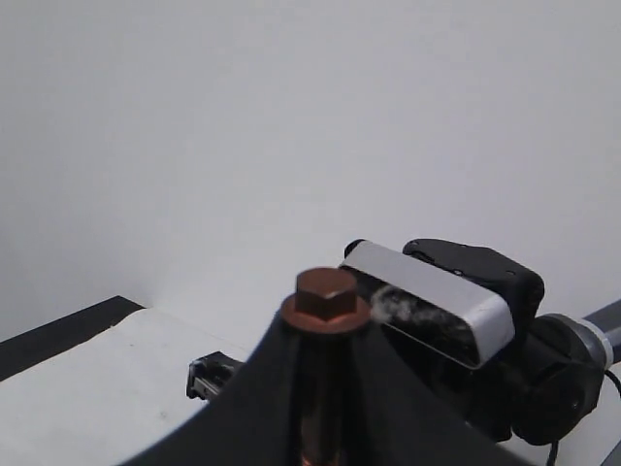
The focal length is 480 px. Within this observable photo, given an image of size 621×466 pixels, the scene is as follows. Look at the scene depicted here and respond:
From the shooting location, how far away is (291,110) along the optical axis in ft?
2.203

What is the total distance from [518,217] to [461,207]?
70 mm

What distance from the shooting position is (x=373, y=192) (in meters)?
0.664

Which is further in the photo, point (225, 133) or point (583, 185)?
point (225, 133)

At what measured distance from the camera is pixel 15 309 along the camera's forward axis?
0.951 meters

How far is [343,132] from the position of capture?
65.6cm

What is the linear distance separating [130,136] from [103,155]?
0.216ft

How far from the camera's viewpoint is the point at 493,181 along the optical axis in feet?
1.997

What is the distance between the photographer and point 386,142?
63.9 centimetres

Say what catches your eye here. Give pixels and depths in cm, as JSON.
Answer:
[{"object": "copper-coloured hex-head metal bolt", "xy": [328, 296], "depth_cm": 10.1}]

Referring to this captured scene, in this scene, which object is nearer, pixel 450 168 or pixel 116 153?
pixel 450 168

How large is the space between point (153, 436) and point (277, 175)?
1.242 ft

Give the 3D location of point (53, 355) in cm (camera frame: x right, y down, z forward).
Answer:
(-36.3, 20.3, 68.3)

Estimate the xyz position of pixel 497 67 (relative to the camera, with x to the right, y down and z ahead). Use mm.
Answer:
(220, -172, 572)

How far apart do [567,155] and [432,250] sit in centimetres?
44.0

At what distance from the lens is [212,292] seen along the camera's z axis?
2.655ft

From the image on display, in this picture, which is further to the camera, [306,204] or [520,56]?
[306,204]

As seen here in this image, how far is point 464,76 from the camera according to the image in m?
0.585
